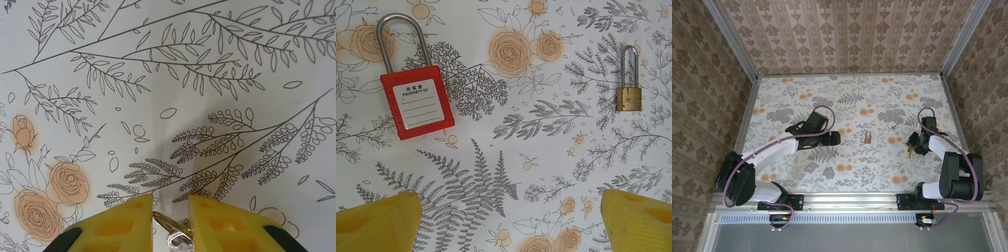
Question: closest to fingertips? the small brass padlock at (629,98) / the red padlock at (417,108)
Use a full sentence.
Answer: If you compare the small brass padlock at (629,98) and the red padlock at (417,108), the one nearest the gripper jaws is the red padlock.

